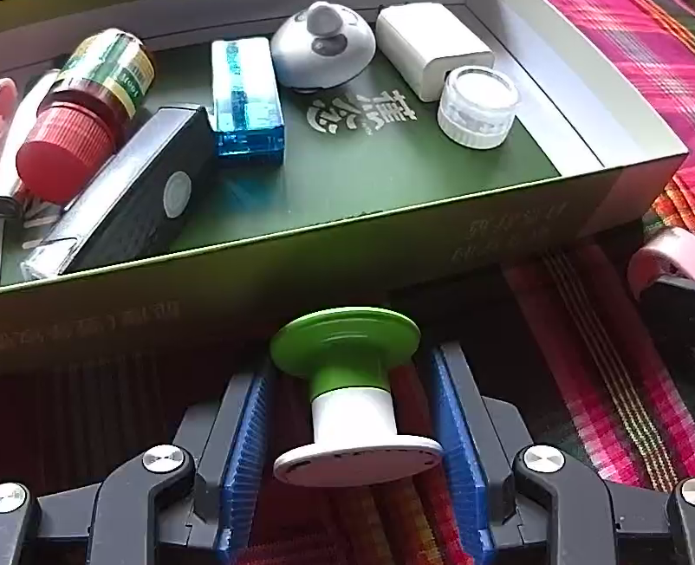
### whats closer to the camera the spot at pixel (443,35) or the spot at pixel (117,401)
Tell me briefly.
It's the spot at pixel (117,401).

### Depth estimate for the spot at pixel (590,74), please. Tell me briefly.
I'd estimate 178 mm.

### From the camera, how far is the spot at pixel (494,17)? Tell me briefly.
The depth is 221 mm.

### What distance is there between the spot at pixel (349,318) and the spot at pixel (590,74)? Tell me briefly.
~144 mm

